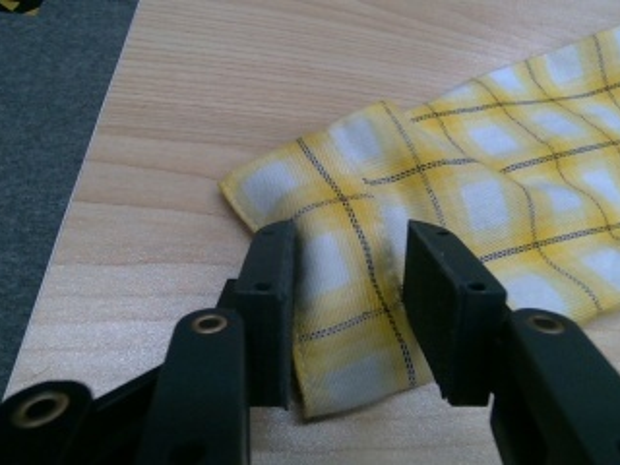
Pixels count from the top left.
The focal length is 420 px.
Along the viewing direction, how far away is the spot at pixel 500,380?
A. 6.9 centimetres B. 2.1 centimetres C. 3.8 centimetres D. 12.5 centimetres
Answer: A
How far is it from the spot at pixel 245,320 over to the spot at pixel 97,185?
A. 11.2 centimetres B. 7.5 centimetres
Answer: B
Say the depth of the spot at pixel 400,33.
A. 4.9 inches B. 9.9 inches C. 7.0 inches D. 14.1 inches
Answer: C
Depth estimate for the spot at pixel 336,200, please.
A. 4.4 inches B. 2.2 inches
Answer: A
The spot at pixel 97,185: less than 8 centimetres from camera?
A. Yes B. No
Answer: B
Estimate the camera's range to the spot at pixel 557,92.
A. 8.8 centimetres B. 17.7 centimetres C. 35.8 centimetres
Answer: B
